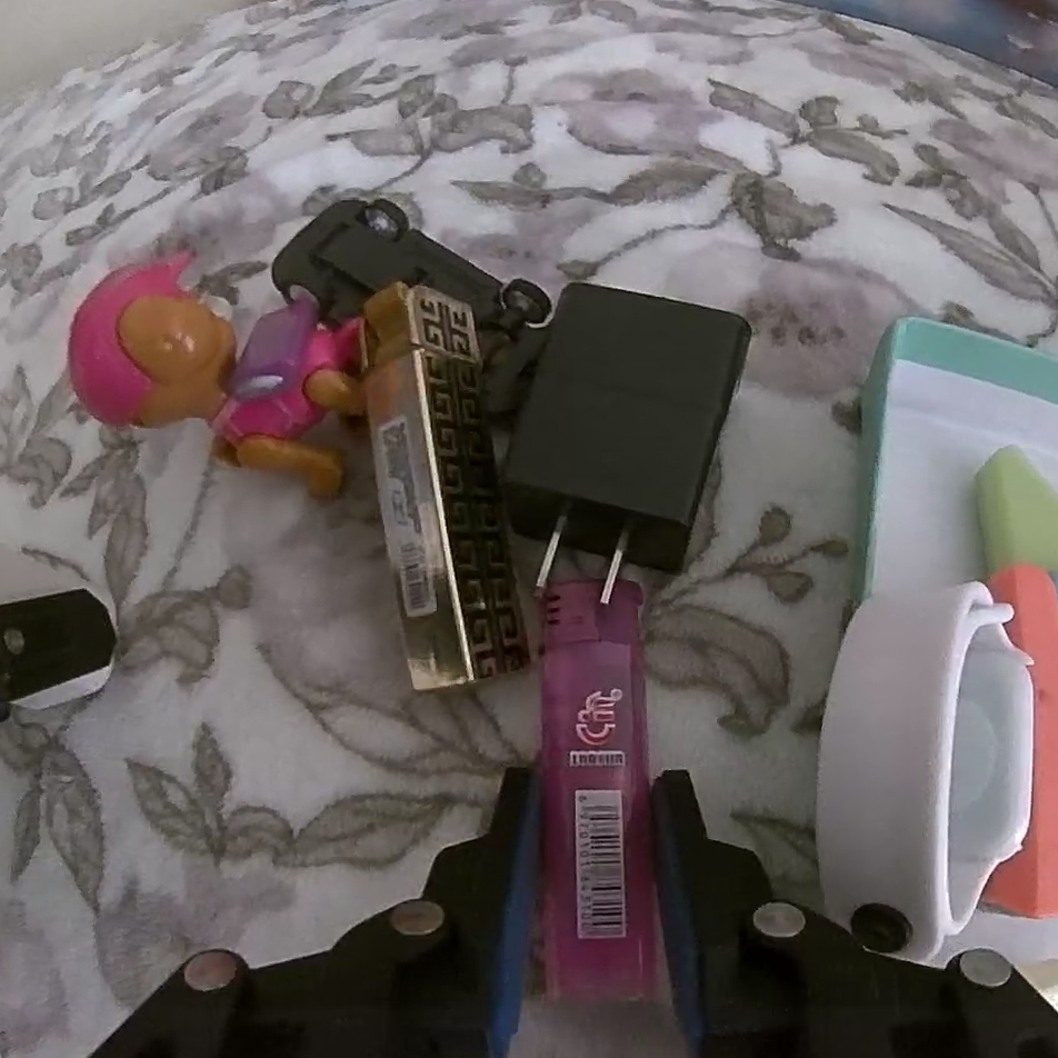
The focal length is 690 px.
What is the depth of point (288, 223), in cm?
18.8
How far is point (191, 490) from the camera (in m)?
0.155
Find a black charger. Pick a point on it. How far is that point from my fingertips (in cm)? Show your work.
Where the fingertips would meet: pixel (593, 797), depth ≈ 12.9 cm
Black charger: pixel (628, 405), depth ≈ 12.4 cm
Ahead = object depth - fingertip depth = 12.4 - 12.9 = -0.5 cm
Right of the fingertips ≈ 0.7 cm
Down from the fingertips ≈ -7.5 cm
Straight-line distance = √(ahead² + right² + down²) = √((-0.5)² + 0.7² + (-7.5)²) = 7.5 cm
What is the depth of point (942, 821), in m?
0.077
